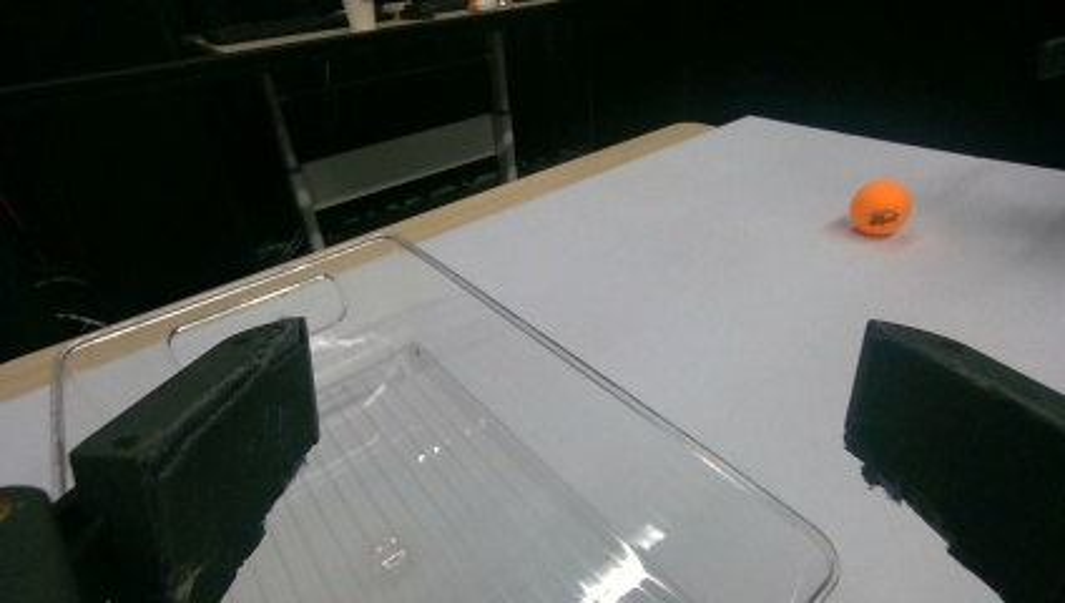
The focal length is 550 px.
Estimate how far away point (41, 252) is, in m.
1.22
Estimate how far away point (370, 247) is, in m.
0.29
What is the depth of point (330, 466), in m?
0.26
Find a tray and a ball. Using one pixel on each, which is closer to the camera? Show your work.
Tray: pixel (503, 501), depth ≈ 23.8 cm
Ball: pixel (880, 209), depth ≈ 39.4 cm
Comparison: 23.8 < 39.4
Answer: tray
